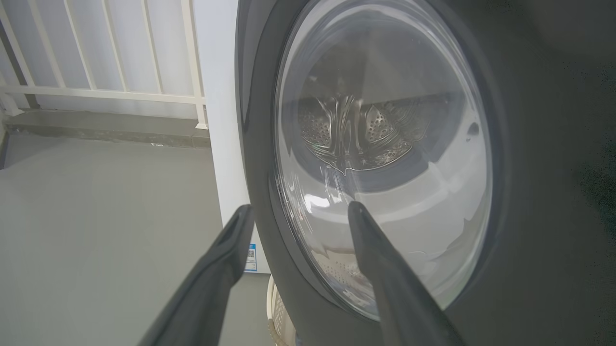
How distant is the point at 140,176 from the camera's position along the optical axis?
0.96 metres

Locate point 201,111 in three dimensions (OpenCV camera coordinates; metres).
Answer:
(-0.530, -0.280, 1.194)

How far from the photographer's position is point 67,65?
1.06 m

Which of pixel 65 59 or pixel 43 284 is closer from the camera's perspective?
pixel 43 284

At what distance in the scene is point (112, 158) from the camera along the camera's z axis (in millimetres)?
1055

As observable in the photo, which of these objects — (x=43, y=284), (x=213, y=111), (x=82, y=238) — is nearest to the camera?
(x=213, y=111)

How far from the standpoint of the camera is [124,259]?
0.62 meters

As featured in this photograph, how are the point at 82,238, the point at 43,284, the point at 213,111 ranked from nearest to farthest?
1. the point at 213,111
2. the point at 43,284
3. the point at 82,238

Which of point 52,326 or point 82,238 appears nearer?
point 52,326

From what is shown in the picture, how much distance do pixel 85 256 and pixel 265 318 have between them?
1.701ft

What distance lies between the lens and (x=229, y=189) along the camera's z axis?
1.577ft

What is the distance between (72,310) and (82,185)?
1.827 feet

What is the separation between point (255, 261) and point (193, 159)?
711 mm

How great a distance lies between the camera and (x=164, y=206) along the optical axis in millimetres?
816

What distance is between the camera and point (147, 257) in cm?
63.5

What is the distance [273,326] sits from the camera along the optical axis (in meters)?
0.40

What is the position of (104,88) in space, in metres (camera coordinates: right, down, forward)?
(-0.987, -0.382, 1.126)

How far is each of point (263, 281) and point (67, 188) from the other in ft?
2.74

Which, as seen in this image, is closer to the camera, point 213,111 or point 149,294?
point 213,111

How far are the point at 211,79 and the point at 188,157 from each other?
84.8 cm

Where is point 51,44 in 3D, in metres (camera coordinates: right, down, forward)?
(-1.147, -0.551, 0.997)

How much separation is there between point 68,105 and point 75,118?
0.357 feet

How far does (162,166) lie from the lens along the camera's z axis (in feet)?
3.41
